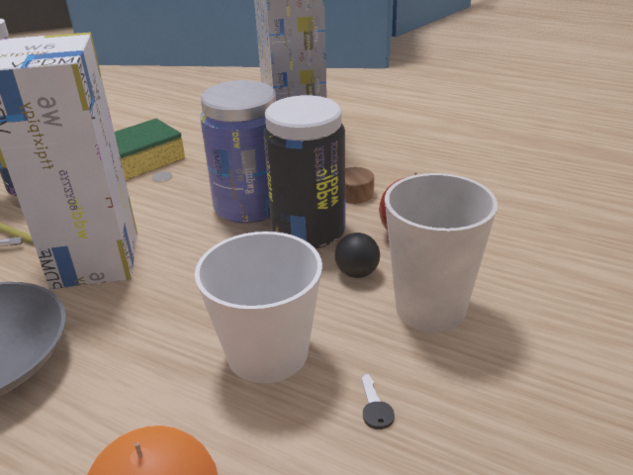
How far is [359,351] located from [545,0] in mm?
1083

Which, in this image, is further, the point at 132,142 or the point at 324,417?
the point at 132,142

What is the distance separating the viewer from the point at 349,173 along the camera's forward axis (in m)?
0.669

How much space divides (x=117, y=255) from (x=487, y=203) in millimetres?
314

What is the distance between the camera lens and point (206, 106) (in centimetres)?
57.8

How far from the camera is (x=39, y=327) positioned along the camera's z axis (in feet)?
1.659

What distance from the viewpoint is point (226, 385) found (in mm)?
460

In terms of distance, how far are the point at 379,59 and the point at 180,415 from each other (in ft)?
2.315

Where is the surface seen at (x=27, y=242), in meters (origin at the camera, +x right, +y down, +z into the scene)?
(-0.284, 0.005, 0.622)

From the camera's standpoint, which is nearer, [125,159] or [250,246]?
[250,246]

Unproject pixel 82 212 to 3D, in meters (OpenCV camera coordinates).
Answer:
(-0.193, -0.021, 0.522)

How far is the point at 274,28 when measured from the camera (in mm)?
614

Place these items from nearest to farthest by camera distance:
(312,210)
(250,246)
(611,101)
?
(250,246) < (312,210) < (611,101)

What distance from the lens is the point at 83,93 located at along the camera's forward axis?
46.8 cm

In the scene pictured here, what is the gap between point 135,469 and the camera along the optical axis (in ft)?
1.064

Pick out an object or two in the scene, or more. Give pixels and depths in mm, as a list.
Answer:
- ball (357,255): 533 mm
- cylinder (358,185): 649 mm

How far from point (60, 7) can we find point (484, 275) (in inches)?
40.15

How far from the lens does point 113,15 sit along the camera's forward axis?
1000mm
